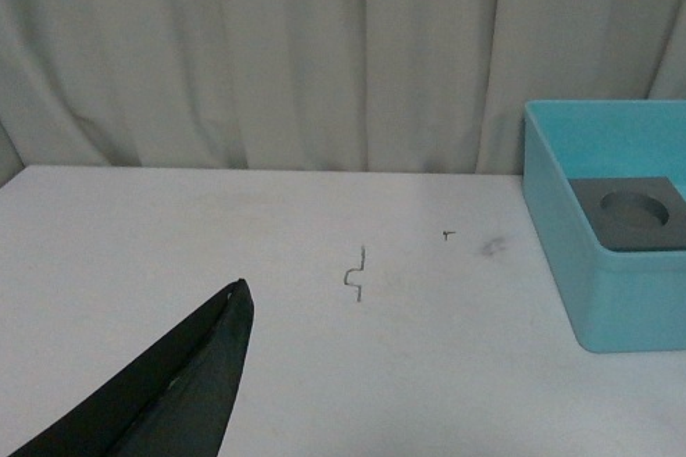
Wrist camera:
<question>How far must the fingertips go to be at the round-recess cube at (642, 213)? Give it in meters.</question>
<answer>Looks like 0.374 metres.</answer>
